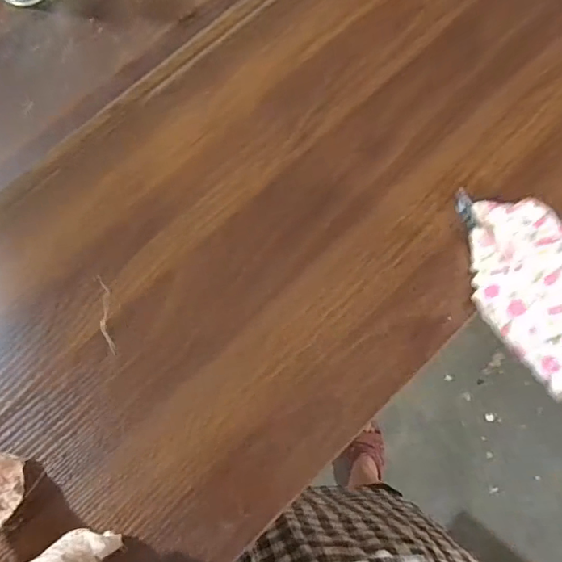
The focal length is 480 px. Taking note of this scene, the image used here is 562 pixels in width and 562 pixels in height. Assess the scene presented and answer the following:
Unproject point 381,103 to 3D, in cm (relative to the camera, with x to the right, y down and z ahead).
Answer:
(8.4, -15.2, 46.5)

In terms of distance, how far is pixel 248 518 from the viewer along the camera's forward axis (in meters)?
0.33

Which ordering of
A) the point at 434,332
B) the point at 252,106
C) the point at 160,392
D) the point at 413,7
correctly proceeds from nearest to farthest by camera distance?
the point at 160,392 < the point at 434,332 < the point at 252,106 < the point at 413,7

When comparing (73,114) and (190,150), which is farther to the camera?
(73,114)

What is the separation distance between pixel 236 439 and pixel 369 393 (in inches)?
4.26

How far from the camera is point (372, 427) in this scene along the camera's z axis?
48.25 inches

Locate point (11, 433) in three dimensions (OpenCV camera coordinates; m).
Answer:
(-0.204, 0.115, 0.328)

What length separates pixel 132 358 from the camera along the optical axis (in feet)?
1.19

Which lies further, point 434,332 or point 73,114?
point 73,114

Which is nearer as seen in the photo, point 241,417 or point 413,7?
point 241,417

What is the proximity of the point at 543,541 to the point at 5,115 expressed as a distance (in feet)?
4.63

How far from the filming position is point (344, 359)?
38.3 cm

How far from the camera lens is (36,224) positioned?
384mm

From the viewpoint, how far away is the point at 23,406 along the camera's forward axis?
13.33 inches

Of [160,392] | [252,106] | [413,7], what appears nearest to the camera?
[160,392]

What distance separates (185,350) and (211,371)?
0.03m

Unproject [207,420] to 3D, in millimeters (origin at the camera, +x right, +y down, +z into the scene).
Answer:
(-57, 107, 353)

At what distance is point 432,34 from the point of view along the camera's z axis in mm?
496

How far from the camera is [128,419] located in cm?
34.6

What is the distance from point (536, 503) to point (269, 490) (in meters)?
1.15

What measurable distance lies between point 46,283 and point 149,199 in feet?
0.37

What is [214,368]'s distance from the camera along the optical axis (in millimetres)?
369

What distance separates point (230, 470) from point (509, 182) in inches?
13.25
